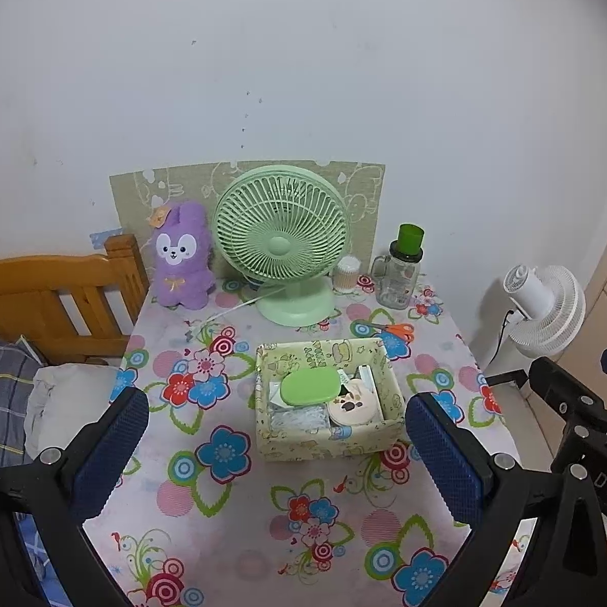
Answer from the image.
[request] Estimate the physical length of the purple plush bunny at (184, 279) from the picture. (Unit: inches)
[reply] Approx. 8.8 in
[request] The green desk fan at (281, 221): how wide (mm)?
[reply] Approx. 215 mm
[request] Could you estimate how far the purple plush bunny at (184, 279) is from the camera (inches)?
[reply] Approx. 24.9 in
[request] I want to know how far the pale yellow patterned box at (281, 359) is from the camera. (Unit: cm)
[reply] Approx. 48.2 cm
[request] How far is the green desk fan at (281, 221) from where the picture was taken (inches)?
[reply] Approx. 17.3 in
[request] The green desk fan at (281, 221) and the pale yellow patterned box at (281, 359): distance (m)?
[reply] Approx. 0.210 m
